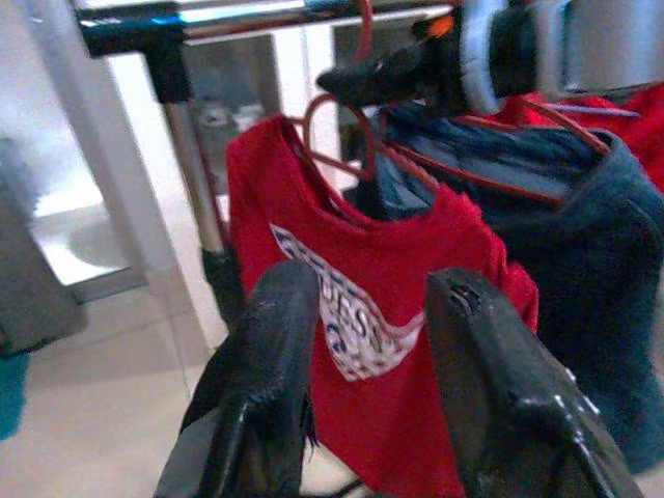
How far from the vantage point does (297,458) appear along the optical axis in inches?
2.64

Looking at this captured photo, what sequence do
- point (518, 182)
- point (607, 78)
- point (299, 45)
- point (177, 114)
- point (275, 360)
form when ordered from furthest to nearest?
point (299, 45)
point (518, 182)
point (177, 114)
point (607, 78)
point (275, 360)

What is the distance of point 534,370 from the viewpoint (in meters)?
0.062

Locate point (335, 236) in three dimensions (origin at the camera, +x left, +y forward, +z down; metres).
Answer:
(0.001, 0.417, -0.013)

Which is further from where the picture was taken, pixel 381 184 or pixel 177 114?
pixel 381 184

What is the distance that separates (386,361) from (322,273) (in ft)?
0.390

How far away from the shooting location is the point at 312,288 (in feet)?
0.292

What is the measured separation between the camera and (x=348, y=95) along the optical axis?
1.005ft

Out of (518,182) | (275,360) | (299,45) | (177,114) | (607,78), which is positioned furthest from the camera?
(299,45)

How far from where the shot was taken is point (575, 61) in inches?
8.55

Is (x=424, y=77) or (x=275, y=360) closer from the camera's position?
(x=275, y=360)

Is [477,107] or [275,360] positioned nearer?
[275,360]

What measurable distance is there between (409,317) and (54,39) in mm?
1021

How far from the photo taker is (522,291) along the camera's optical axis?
1.007 feet

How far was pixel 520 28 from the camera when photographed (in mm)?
228

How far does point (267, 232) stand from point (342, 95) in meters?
0.210

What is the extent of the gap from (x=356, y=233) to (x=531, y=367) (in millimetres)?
338

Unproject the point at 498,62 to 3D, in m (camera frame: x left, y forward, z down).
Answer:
(-0.092, 0.239, -0.106)

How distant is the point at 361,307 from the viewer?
44.7 cm

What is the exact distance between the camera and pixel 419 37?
0.269 metres

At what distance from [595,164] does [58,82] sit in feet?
3.670

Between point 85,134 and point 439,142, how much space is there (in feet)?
3.238

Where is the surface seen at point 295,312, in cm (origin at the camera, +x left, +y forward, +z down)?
(0.7, 7.6, 1.1)
